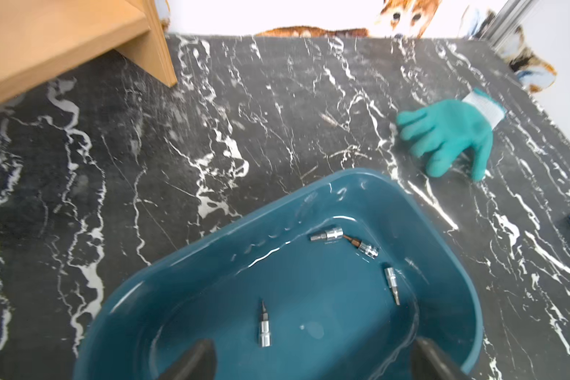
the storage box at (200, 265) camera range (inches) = 7
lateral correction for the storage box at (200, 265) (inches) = left: 3
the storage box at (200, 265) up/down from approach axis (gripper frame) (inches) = down: 1
